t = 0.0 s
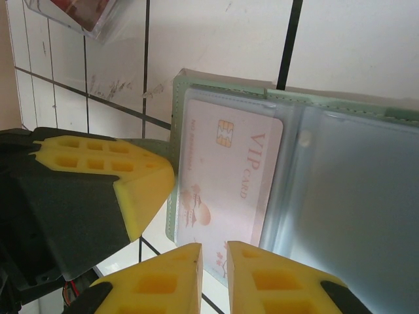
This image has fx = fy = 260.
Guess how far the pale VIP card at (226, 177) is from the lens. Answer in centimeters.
12.4 centimeters

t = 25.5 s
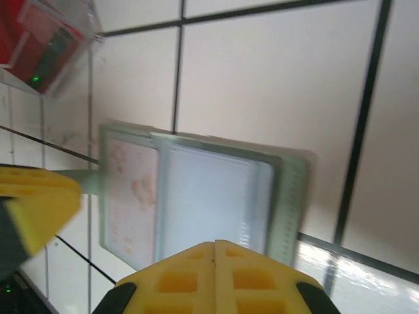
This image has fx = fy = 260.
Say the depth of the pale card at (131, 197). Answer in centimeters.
18.2 centimeters

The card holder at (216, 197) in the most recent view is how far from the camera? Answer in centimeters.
13.7 centimeters

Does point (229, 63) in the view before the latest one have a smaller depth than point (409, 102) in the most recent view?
nope

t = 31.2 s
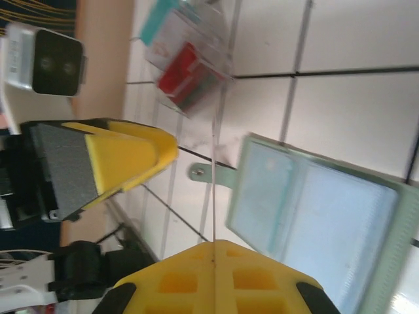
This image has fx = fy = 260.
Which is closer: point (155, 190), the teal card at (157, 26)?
the teal card at (157, 26)

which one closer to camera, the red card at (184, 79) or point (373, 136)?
point (373, 136)

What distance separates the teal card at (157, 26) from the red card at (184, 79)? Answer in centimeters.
7.6 centimeters

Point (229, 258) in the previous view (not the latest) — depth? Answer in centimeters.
7.6 centimeters

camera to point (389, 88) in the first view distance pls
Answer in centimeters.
7.9 centimeters

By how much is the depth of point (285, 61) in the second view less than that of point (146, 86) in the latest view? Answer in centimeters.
40.0 centimeters

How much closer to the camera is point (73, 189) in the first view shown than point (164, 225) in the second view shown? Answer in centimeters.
6.2 centimeters

